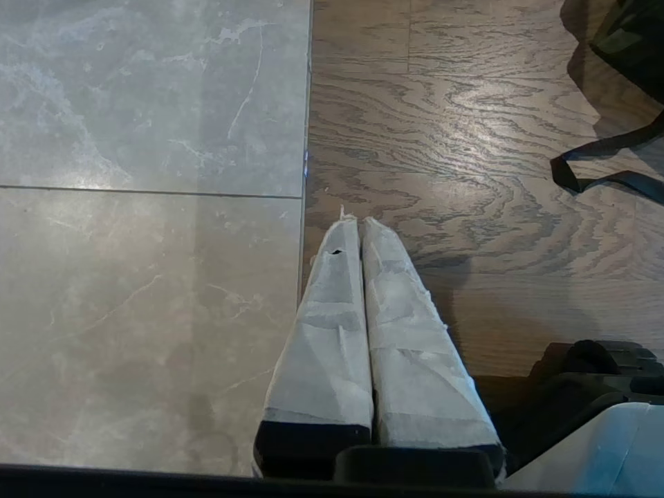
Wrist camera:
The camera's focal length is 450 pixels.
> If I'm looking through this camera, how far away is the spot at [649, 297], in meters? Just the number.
0.593
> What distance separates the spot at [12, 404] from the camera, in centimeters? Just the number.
60.2
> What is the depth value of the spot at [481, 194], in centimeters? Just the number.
59.0
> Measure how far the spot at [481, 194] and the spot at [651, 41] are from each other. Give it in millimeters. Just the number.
244
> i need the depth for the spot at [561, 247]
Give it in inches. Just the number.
23.3
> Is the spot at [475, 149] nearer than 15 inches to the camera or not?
no
